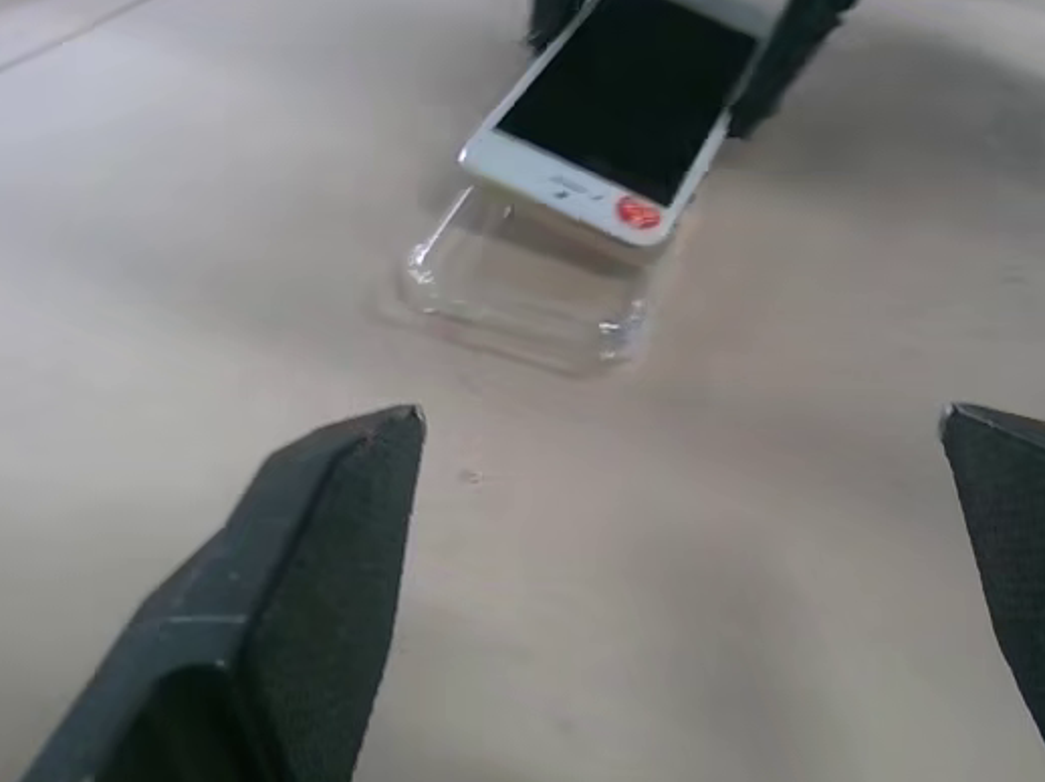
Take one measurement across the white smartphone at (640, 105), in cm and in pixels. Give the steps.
Physical size ≈ 5.4 cm
Opposite edges: (541, 55), (718, 144)
Size in the image = √((718 - 541)² + (144 - 55)²) = 198 px
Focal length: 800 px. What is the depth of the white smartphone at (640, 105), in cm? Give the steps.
Distance = focal length · physical size / size in the image = 800 · 5.4 / 198 = 21.8 cm
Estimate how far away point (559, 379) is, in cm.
16.7
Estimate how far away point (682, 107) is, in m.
0.215
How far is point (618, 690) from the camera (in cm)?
12.2
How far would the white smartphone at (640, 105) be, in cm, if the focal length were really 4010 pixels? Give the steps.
Distance = focal length · physical size / size in the image = 4010 · 5.4 / 198 = 109.4 cm
